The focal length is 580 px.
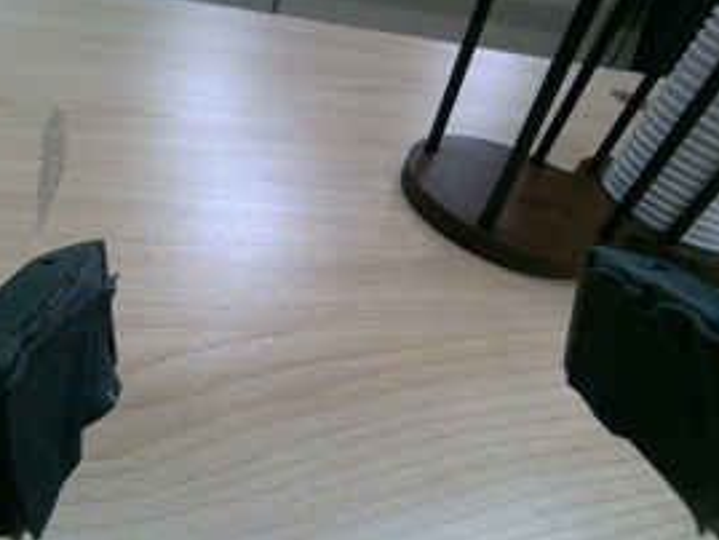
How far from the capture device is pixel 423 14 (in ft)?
5.468

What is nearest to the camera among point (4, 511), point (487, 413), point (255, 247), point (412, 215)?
point (4, 511)

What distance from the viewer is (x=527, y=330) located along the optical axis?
0.747 ft

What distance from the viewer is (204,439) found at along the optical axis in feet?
0.479

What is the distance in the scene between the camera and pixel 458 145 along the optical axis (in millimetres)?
318

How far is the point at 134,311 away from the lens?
0.563 ft

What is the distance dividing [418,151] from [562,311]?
0.107 m

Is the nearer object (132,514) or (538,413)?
(132,514)

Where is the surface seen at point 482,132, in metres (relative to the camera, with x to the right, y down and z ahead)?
(0.075, -0.086, 0.376)

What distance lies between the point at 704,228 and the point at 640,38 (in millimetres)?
1620

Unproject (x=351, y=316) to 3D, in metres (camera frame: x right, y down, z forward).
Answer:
(-0.003, 0.016, 0.201)

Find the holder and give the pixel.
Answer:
[519, 199]

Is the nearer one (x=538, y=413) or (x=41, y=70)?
(x=538, y=413)

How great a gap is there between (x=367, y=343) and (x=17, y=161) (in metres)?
0.151

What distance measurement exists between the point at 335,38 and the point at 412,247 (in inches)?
10.36

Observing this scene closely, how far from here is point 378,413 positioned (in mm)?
172

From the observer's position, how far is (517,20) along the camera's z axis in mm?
1789

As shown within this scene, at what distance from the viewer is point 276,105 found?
319mm
